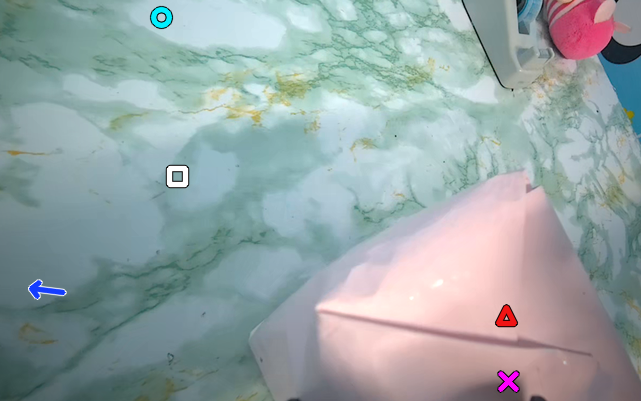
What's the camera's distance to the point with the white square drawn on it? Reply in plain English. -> By my estimate, the point with the white square drawn on it is 8 inches from the camera.
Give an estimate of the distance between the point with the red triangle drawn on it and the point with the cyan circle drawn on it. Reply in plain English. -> Going straight from the point with the red triangle drawn on it to the point with the cyan circle drawn on it covers 9 inches.
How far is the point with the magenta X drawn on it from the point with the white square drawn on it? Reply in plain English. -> The actual distance between the point with the magenta X drawn on it and the point with the white square drawn on it is close to 7 inches.
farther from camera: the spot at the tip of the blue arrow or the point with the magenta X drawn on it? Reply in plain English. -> Between the point with the magenta X drawn on it and the spot at the tip of the blue arrow, the one that lies farther from the camera is the spot at the tip of the blue arrow.
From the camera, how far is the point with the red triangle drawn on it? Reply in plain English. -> By my estimate, the point with the red triangle drawn on it is 3 inches from the camera.
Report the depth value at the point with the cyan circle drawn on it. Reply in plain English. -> In this image, the depth of the point with the cyan circle drawn on it is roughly 9 inches.
